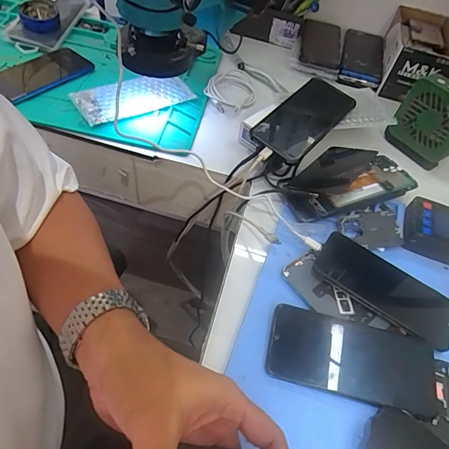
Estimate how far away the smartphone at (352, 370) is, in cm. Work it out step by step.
Edge pixels: (269, 336), (435, 383)
Real span across the view ≈ 16.4 cm
Apparent span = √((435 - 269)² + (383 - 336)²) = 173 px
Focal length ≈ 380 px
Depth = focal length × real span / apparent span = 380 × 16.4 / 173 = 36.0 cm
